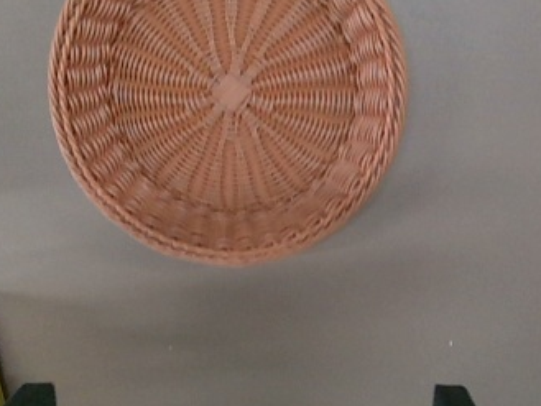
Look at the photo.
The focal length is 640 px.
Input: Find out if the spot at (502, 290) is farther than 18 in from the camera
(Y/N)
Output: Y
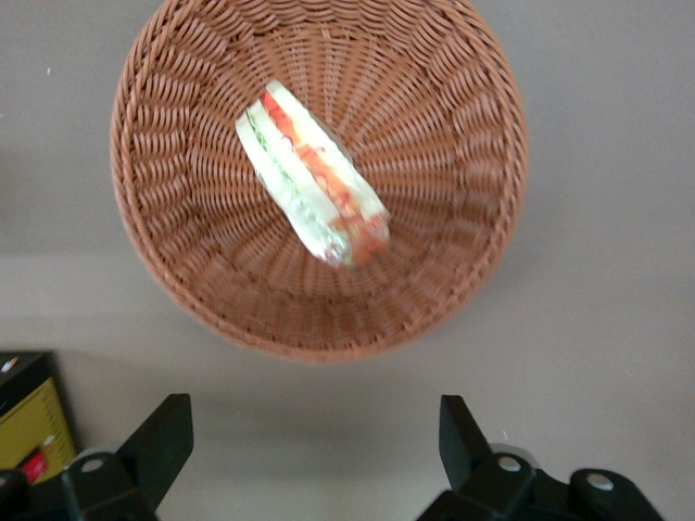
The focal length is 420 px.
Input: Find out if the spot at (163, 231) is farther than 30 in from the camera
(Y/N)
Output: N
